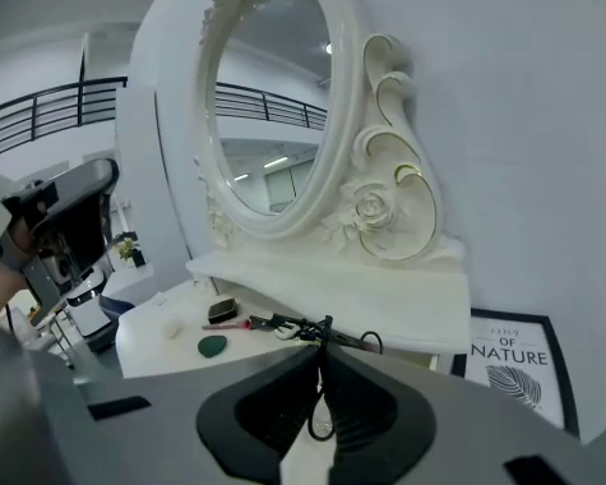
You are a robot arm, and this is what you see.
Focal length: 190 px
(1) What distance is the compact @ (221, 310) from the camera at in inches? Just the number.
Solution: 16.1
(2) the depth at pixel (438, 326) in inches? Just the number.
Solution: 5.7
(3) is pixel (376, 268) more distant from the lens than pixel (399, 116)
Solution: Yep
(4) Quick one: depth of pixel (186, 259) in inches? Just the number.
Solution: 45.5
(5) Can you tell me which is farther away, pixel (355, 359) or pixel (161, 135)?
Solution: pixel (161, 135)
